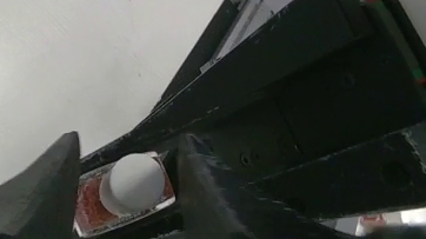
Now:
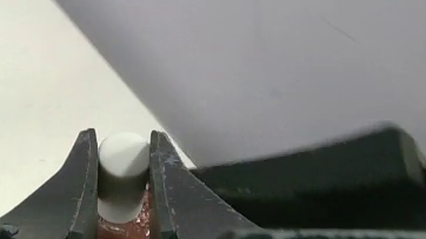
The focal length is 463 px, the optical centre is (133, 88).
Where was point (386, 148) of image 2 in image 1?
moved
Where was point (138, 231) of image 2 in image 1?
moved
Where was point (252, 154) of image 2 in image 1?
out of view
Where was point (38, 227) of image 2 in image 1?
on the gripper
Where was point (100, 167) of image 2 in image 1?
on the gripper
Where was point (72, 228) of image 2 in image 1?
on the gripper
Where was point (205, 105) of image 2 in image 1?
out of view
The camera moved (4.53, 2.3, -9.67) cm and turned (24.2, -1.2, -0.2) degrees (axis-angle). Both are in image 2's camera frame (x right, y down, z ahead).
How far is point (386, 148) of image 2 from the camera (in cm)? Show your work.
In image 1: it moved, so can't triangulate
Depth by eye ≈ 14.9 cm
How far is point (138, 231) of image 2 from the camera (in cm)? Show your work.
In image 1: it moved, so can't triangulate
Depth by eye ≈ 16.0 cm
